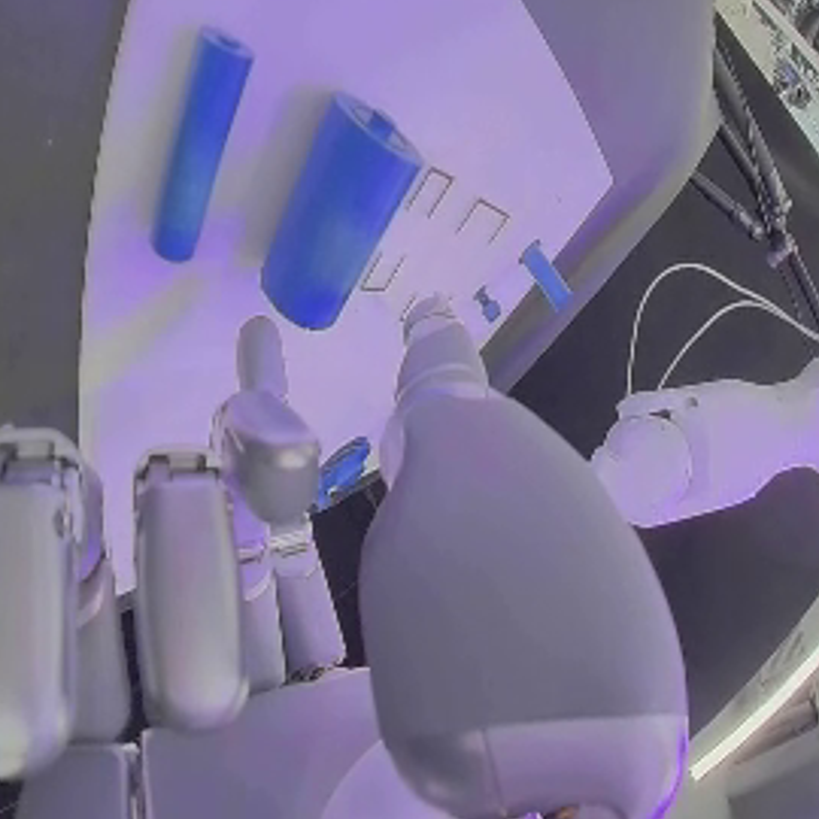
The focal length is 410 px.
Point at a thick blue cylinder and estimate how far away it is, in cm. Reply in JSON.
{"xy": [353, 177], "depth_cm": 11.0}
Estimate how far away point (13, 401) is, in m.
0.115
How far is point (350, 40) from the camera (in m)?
0.101
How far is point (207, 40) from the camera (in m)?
0.072
